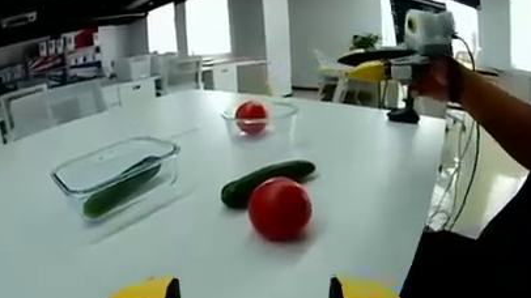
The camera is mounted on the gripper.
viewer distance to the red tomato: 0.280 m.
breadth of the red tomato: 0.069 m.
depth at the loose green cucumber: 0.359 m.
